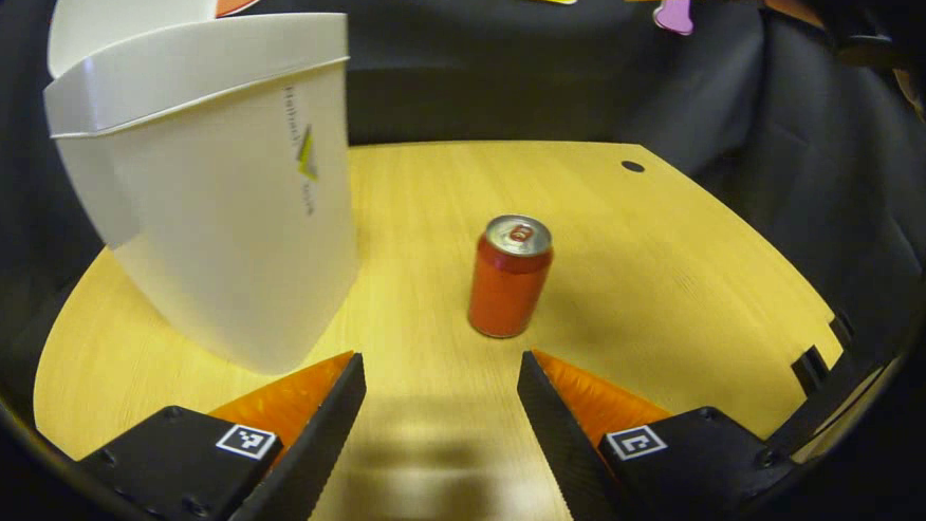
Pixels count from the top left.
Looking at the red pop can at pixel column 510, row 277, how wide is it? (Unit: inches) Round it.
That'd be about 2 inches.
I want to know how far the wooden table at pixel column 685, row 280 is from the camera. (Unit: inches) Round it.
Maybe 14 inches.
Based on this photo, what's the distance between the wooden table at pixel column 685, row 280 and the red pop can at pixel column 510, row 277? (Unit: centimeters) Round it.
Close to 29 centimeters.
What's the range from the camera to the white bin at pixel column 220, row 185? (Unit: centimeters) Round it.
Somewhere near 14 centimeters.
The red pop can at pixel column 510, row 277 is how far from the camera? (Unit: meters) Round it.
The depth is 0.24 meters.
